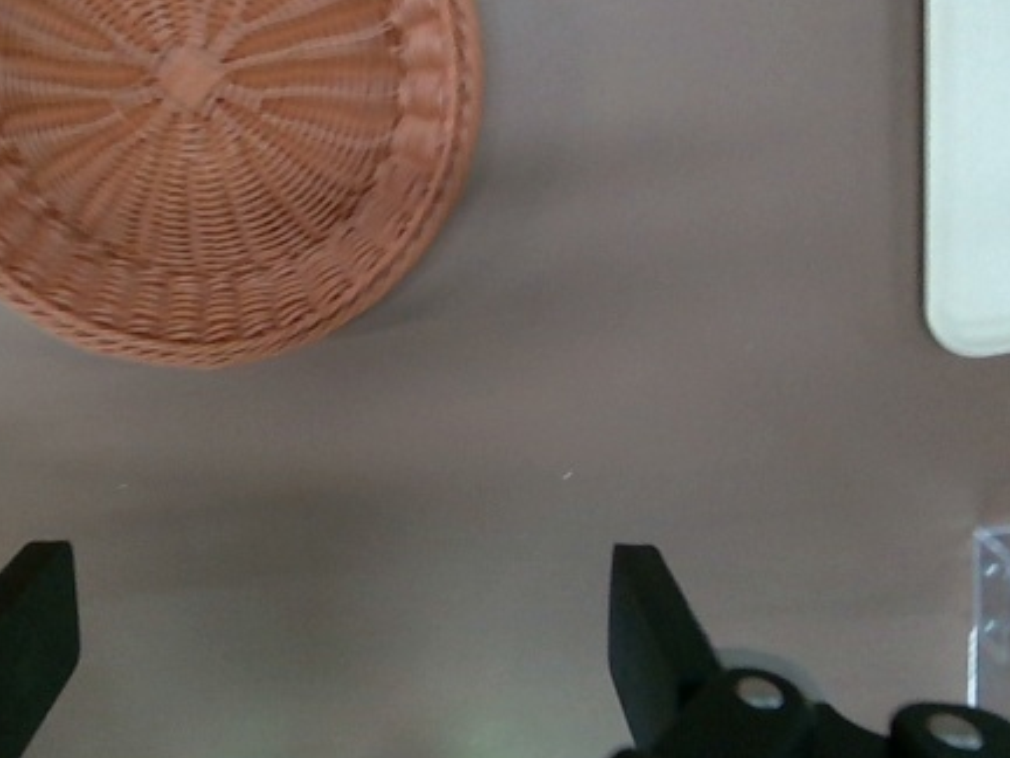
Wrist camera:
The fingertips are 36 centimeters off the table.
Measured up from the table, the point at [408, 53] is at 2 centimeters.
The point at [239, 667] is 0 centimeters above the table.
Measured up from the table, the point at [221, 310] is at 3 centimeters.
